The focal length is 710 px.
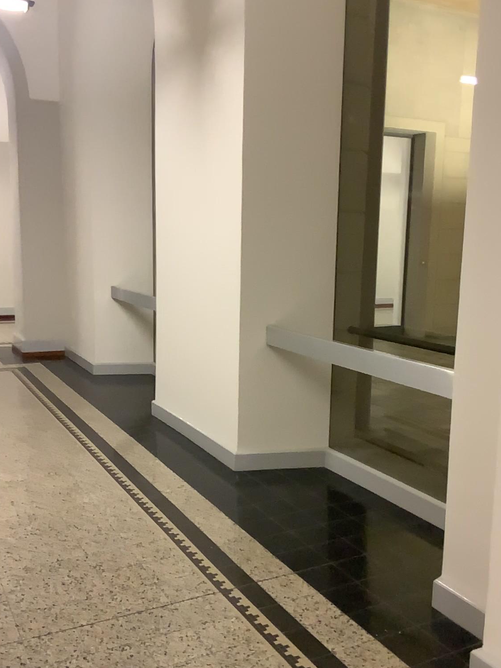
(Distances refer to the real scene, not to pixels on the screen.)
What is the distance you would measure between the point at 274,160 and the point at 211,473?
6.62 feet

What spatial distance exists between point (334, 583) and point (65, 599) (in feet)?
3.79

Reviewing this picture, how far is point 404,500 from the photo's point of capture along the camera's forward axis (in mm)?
3910

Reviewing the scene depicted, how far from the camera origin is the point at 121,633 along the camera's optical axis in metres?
2.69

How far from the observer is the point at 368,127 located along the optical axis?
466cm

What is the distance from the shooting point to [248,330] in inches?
178

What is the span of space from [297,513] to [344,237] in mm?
1809

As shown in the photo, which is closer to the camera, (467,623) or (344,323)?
(467,623)

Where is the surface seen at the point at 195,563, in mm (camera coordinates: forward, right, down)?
(3296, -260, 1072)

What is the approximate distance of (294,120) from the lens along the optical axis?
4.38m

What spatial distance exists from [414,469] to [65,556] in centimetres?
215

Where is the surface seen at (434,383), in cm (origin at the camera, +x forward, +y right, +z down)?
(313, 82, 22)

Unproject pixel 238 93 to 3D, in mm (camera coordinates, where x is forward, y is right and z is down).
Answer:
(4369, -75, -1477)

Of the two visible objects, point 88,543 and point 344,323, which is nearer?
point 88,543

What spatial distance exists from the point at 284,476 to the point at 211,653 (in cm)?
195

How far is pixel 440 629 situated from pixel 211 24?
379cm

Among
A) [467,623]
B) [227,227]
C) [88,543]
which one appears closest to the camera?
[467,623]

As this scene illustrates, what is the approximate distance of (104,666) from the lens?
2.48 meters

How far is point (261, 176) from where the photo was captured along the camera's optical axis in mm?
4409

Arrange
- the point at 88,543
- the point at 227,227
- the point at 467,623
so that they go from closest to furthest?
the point at 467,623, the point at 88,543, the point at 227,227

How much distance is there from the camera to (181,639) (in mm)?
2660

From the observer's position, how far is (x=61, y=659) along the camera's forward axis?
2.52m
